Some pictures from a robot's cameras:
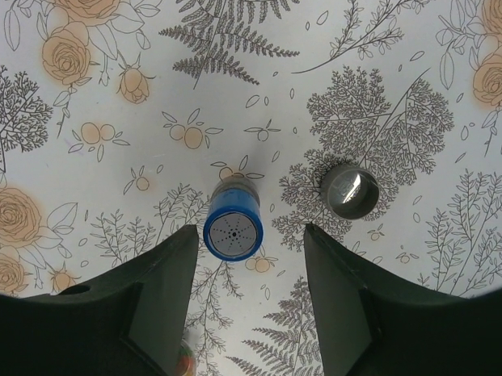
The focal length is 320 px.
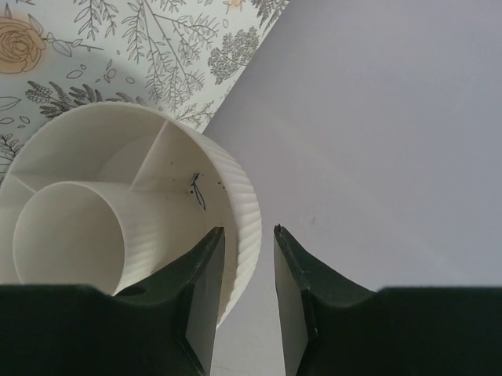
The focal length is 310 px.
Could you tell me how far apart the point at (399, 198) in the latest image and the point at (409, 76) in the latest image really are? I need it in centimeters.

roughly 12.1 cm

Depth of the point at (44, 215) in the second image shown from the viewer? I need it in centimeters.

roughly 15.2 cm

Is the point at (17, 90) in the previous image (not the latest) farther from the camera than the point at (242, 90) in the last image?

no

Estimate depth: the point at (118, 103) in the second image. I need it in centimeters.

roughly 16.1 cm

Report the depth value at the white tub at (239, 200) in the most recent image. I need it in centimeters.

roughly 16.1 cm

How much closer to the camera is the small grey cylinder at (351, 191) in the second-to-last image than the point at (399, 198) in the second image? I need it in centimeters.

11.8 cm

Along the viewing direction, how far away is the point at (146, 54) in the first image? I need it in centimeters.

roughly 17.9 cm

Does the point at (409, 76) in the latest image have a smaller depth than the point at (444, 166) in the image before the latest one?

no

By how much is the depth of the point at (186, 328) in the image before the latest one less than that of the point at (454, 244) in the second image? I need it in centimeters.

8.2 cm

